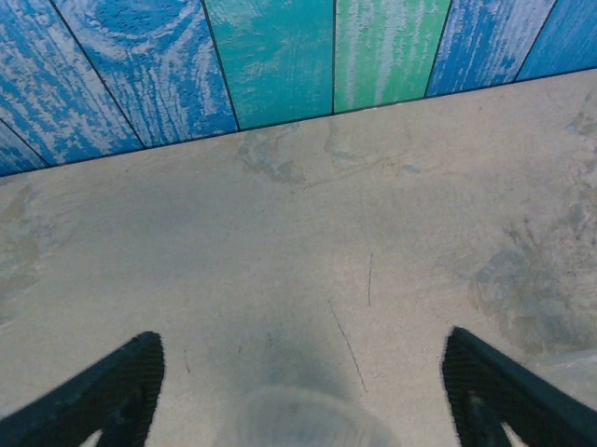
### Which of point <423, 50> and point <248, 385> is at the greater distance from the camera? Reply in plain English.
Point <423, 50> lies farther out.

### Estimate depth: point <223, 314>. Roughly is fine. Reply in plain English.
The camera is 26 cm from point <223, 314>.

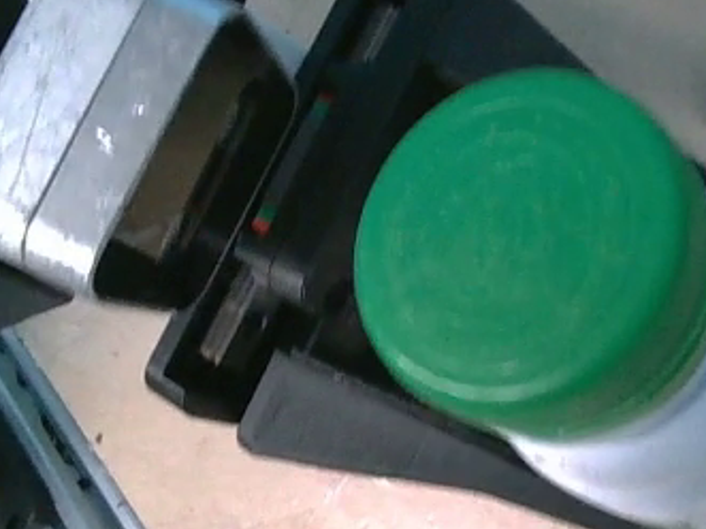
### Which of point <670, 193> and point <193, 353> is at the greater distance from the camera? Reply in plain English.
Point <193, 353> lies farther out.

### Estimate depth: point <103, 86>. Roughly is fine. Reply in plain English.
The camera is 11 cm from point <103, 86>.

